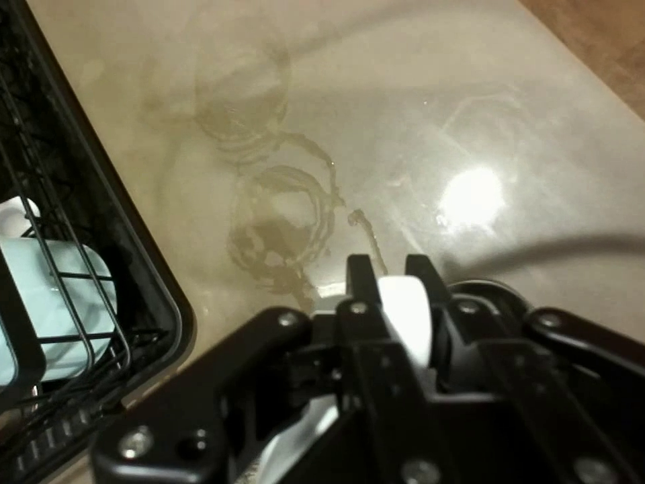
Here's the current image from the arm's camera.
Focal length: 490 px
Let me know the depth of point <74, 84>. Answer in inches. Approximately 14.8 inches.
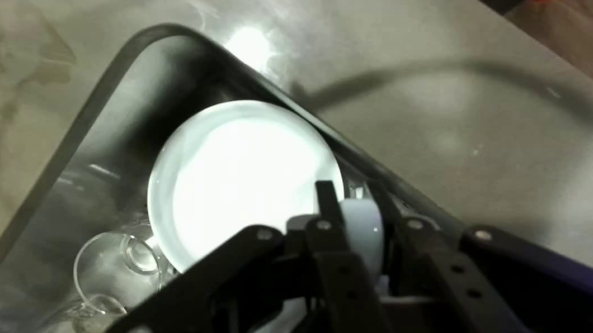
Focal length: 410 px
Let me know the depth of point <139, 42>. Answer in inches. Approximately 8.8 inches.
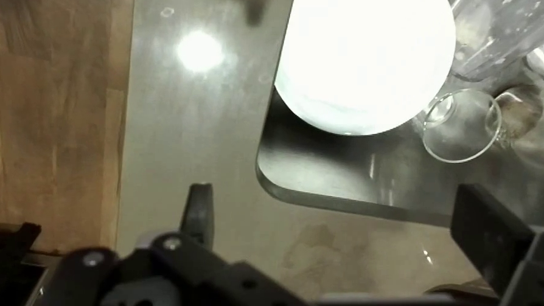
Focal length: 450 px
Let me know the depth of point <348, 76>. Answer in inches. Approximately 17.0 inches.
